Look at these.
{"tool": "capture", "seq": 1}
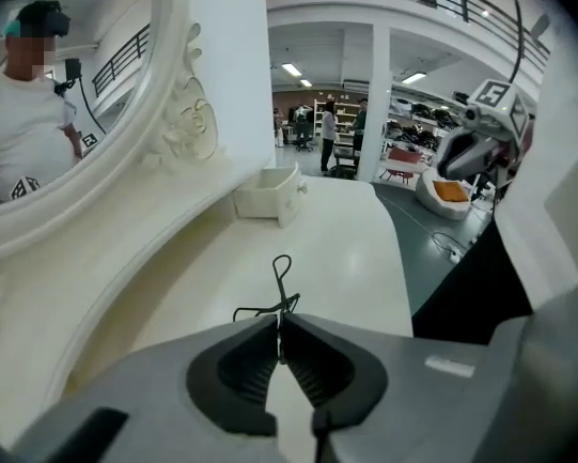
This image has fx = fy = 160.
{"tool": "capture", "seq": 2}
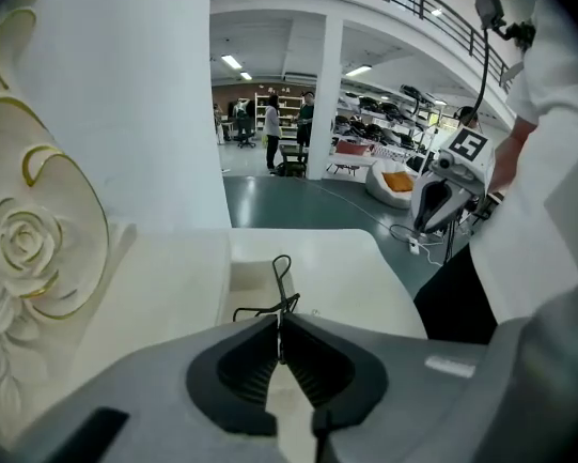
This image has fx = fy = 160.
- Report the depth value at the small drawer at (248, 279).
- Somewhere near 218 mm.
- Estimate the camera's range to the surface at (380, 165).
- The camera is 2400 mm from the surface at (380, 165).
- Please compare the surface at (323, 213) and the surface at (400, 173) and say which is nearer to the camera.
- The surface at (323, 213) is nearer the lens.
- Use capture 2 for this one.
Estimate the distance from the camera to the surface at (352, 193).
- It's roughly 2447 mm from the lens.
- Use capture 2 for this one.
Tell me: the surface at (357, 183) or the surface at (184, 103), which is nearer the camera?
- The surface at (184, 103) is nearer.
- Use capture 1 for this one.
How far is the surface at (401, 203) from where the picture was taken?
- The depth is 2107 mm.
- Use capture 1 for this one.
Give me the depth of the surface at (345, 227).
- Roughly 314 mm from the viewpoint.
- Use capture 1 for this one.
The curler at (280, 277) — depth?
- It's roughly 218 mm from the lens.
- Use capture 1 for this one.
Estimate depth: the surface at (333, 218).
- About 335 mm from the camera.
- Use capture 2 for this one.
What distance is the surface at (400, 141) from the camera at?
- I'd say 2377 mm.
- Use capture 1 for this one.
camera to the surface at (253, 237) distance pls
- Depth: 281 mm.
